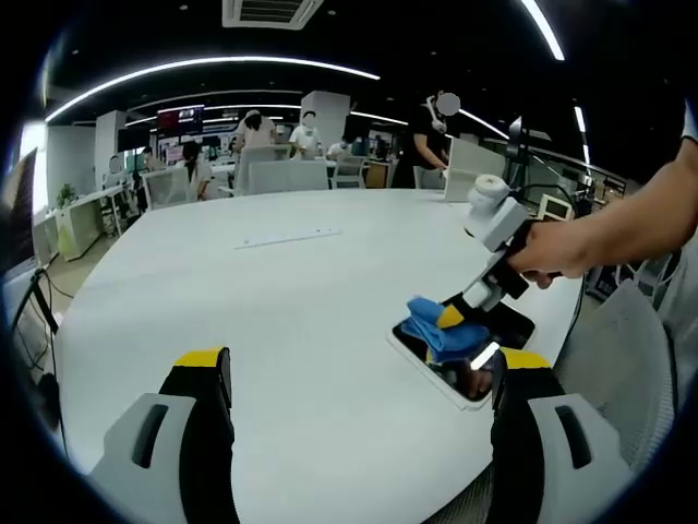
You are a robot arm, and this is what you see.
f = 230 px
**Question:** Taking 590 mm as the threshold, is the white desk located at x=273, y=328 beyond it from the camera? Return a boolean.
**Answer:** false

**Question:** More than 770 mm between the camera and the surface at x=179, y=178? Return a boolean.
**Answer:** true

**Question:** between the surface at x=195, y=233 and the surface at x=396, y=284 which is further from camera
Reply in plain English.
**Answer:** That would be the surface at x=195, y=233.

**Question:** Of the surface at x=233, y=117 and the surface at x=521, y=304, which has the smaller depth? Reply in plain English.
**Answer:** Pretty sure it's the surface at x=521, y=304.

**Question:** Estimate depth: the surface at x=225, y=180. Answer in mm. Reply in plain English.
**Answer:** Estimated at 2145 mm.

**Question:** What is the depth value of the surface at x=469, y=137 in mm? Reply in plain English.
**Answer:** It's roughly 4524 mm from the lens.

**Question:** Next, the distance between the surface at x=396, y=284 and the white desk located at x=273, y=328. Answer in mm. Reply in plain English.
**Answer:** Best guess: 239 mm.

